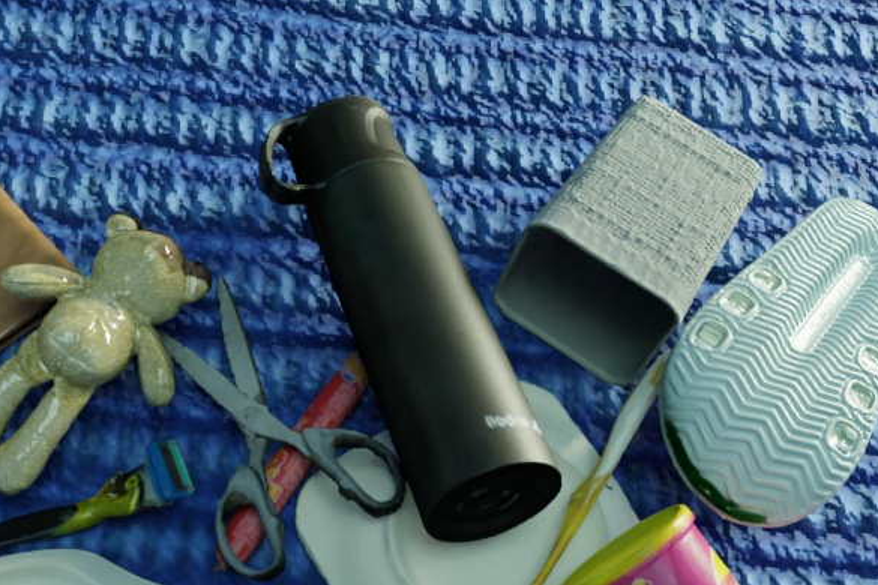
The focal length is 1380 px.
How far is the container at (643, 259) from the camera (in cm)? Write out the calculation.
Opposite edges: (702, 127), (554, 348)
Actual size parallel to the image plane ≈ 14.1 cm
Size in the image = sqrt((702 - 554)^2 + (348 - 127)^2) = 266 px
Distance from the camera = focal length * actual size / size in the image = 1380 * 14.1 / 266 = 73.2 cm
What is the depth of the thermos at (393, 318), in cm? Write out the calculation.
Opposite edges: (305, 110), (505, 532)
Actual size parallel to the image plane ≈ 23.3 cm
Size in the image = sqrt((505 - 305)^2 + (532 - 110)^2) = 467 px
Distance from the camera = focal length * actual size / size in the image = 1380 * 23.3 / 467 = 68.9 cm
